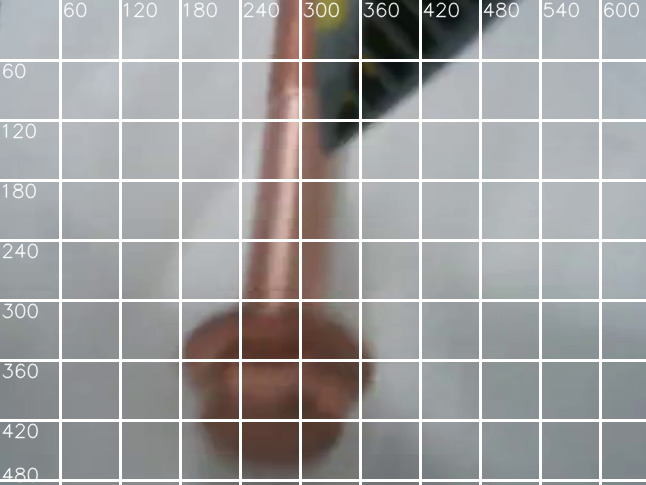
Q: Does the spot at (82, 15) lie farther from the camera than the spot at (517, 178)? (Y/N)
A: N
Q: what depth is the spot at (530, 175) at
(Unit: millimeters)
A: about 154 millimeters
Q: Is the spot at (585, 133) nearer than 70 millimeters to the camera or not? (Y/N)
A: N
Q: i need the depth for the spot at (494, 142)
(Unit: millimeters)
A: about 149 millimeters
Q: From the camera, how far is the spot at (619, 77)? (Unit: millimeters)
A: about 144 millimeters
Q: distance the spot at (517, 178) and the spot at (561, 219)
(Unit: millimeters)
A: about 20 millimeters
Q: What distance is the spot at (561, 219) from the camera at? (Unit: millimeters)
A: about 160 millimeters
